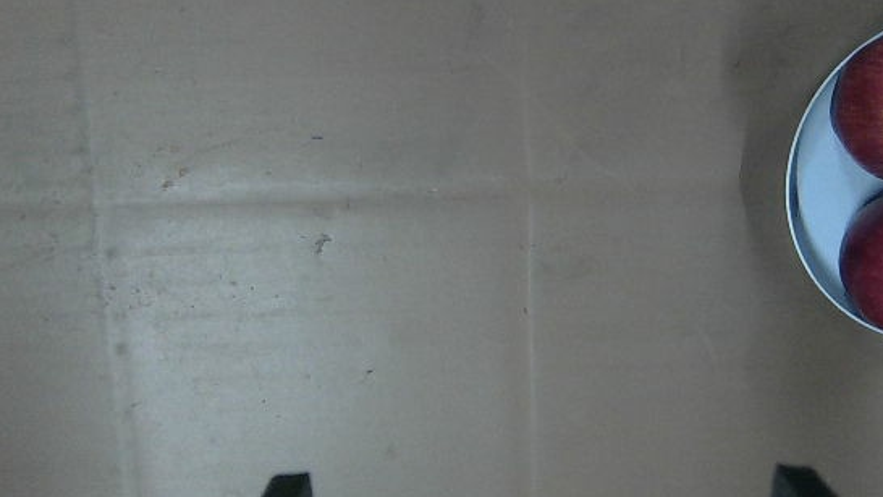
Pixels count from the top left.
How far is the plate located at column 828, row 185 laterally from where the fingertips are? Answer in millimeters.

177 mm to the right

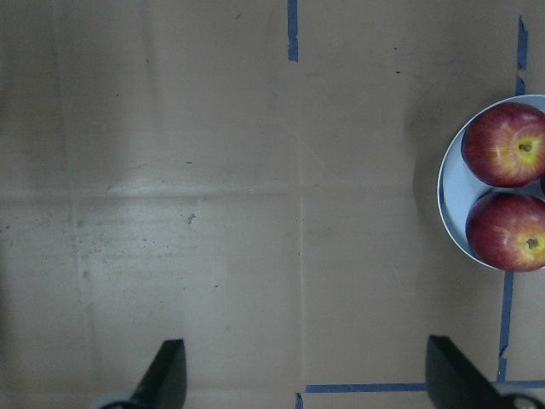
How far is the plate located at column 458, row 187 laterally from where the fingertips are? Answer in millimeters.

178 mm to the right

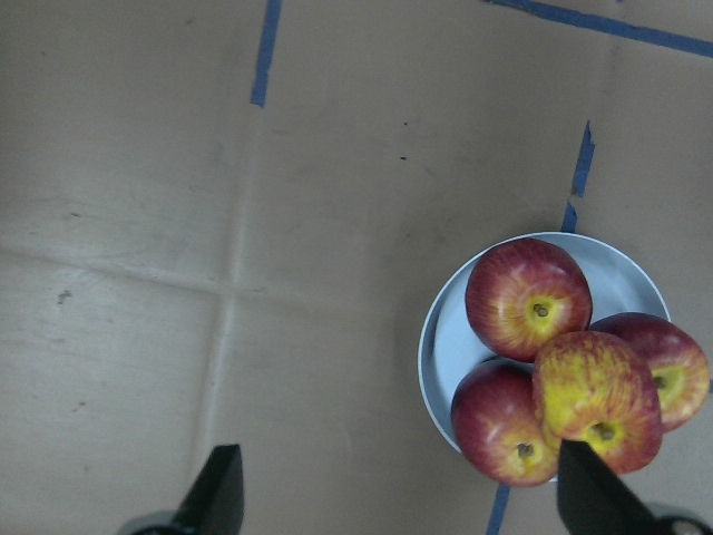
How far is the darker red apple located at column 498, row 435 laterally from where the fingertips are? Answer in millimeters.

73 mm to the right

